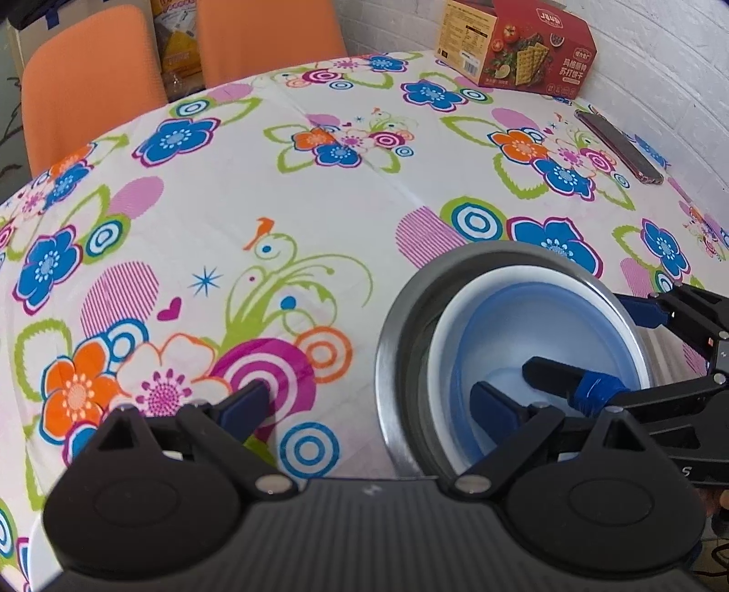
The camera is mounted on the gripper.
Input: Q: distance between the spot at [536, 199] and the spot at [653, 305], in inches?
Output: 5
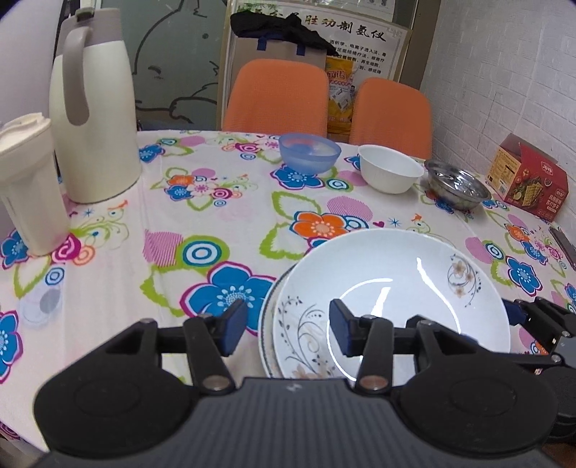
Input: Q: distance between the spot at [218, 75] and the spot at [495, 127], in inches?
Output: 53
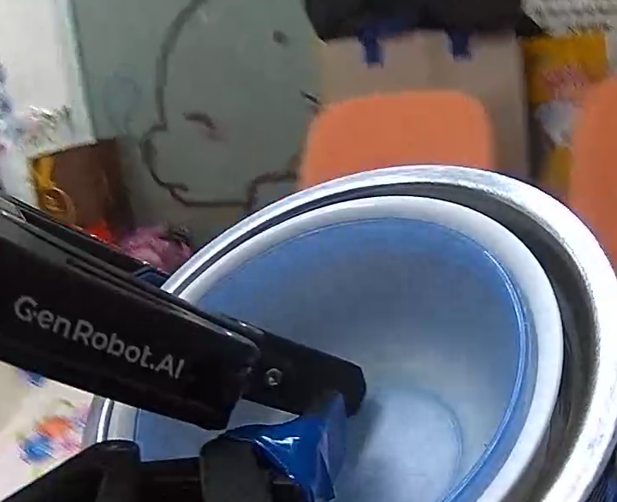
Input: Q: distance between the spot at [227, 72] and the spot at [139, 224], in inches?
Output: 23
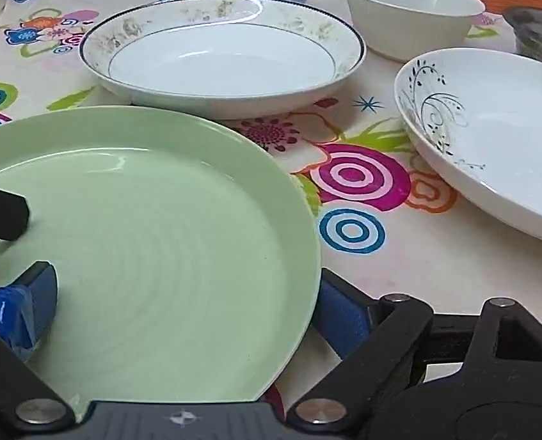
Input: Q: distance between the spot at [331, 210] and the spot at [171, 199], in inches?
Output: 3
